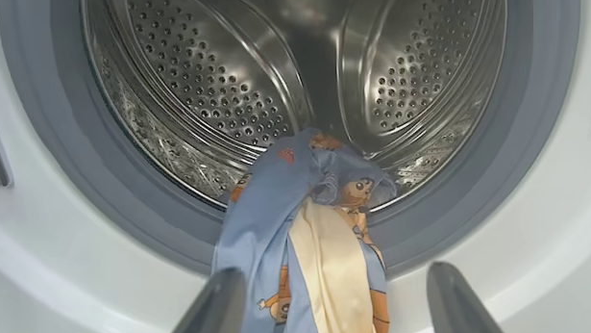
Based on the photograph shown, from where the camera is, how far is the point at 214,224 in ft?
1.242

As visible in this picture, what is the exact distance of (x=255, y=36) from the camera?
596mm

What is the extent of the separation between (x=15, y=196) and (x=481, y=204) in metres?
0.313

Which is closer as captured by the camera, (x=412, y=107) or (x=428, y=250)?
(x=428, y=250)

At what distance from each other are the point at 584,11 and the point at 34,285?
0.398 metres

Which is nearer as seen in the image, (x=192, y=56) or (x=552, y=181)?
(x=552, y=181)

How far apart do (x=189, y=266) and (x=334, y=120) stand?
0.336 m

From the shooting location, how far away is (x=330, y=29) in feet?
1.888

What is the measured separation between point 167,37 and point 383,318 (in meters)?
0.439

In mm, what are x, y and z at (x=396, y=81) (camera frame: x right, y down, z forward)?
(130, -109, 603)

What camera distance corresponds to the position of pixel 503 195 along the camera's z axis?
12.43 inches

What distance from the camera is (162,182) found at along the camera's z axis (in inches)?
15.19

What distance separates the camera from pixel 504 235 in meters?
0.331

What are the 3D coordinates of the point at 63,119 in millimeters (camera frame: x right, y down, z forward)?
(-138, -27, 297)

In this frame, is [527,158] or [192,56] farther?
[192,56]

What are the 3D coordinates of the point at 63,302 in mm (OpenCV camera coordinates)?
(-166, 99, 350)

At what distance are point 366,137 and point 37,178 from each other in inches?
16.10

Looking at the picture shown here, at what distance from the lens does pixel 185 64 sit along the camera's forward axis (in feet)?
2.028

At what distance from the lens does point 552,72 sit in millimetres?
271

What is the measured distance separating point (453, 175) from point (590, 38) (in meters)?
0.130

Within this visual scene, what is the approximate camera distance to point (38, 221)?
1.090 ft
